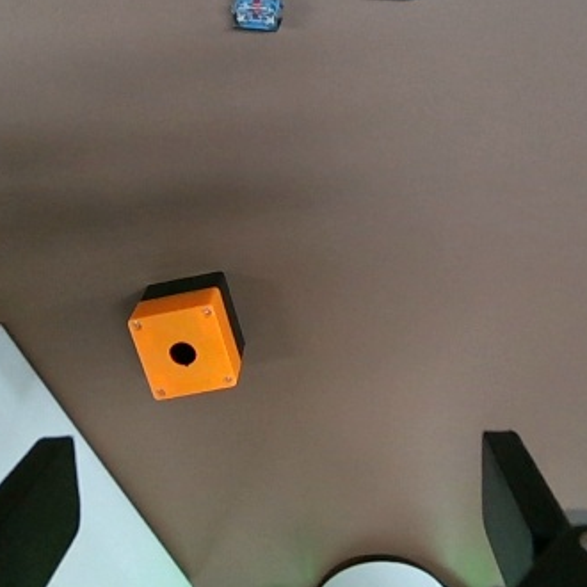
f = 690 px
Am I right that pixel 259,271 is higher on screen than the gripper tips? yes
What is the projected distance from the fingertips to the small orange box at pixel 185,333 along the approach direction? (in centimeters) around 38.3 centimeters
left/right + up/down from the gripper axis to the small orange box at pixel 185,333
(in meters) 0.098 meters left / 0.097 meters down
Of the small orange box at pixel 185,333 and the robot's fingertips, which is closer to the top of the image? the small orange box at pixel 185,333
